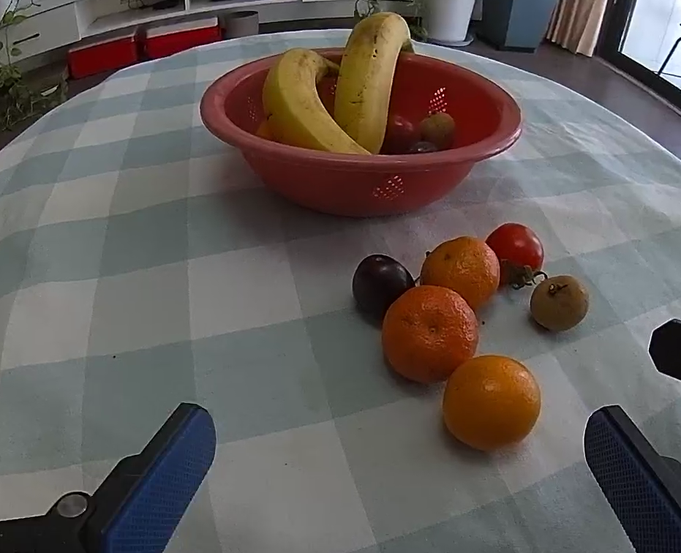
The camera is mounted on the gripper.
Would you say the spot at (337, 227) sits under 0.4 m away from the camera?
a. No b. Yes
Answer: b
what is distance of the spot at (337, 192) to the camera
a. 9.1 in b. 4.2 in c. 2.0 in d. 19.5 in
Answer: a
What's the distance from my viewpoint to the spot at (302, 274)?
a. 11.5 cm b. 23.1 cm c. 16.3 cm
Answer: b
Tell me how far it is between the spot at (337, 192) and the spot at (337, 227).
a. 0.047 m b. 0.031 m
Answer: b
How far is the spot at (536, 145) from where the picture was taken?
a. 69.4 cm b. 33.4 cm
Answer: b
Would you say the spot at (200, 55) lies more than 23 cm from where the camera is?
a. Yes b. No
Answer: a
